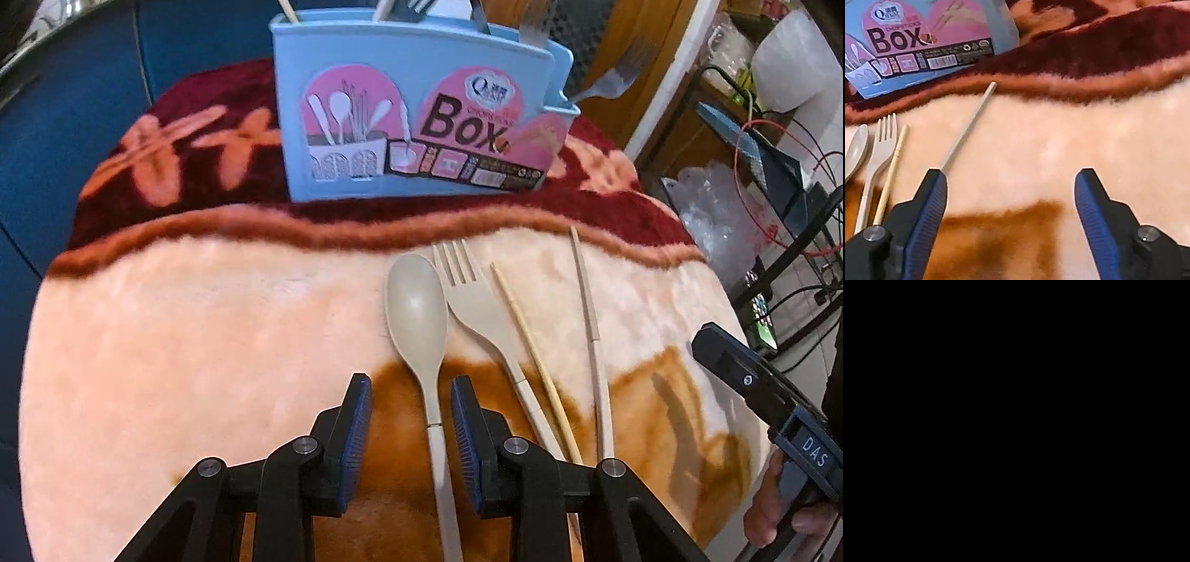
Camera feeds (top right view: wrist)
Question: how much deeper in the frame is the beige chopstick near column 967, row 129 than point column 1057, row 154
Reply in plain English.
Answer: Along the optical axis, the beige chopstick near column 967, row 129 lies beyond point column 1057, row 154 by 4 cm.

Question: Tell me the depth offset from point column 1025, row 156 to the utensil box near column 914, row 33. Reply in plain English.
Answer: The range offset of the utensil box near column 914, row 33 beyond point column 1025, row 156 is 6 cm.

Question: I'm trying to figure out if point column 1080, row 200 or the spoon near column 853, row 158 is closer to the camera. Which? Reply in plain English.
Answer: Looking at point column 1080, row 200 and the spoon near column 853, row 158, what sits nearer the lens is point column 1080, row 200.

